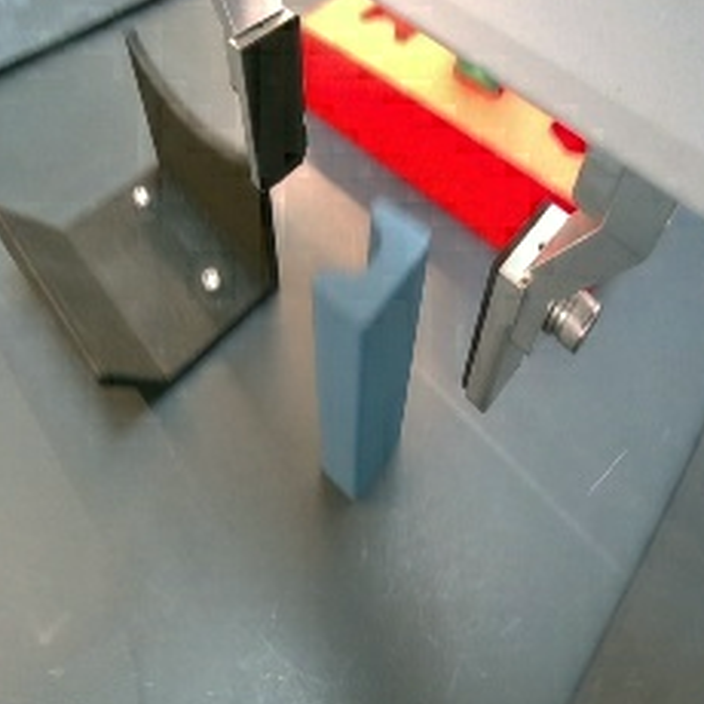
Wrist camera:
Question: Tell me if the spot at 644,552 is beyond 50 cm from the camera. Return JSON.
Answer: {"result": false}

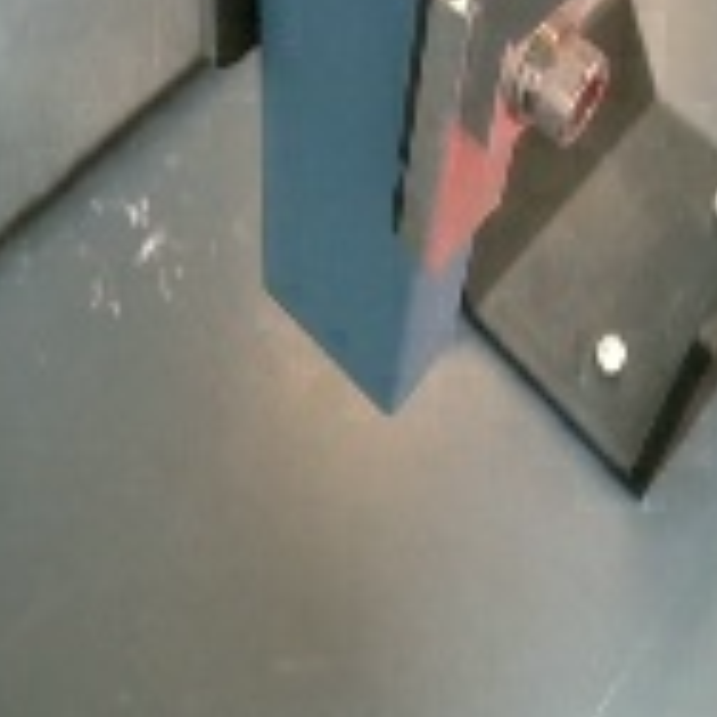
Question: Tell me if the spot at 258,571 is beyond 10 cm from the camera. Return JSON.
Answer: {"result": true}

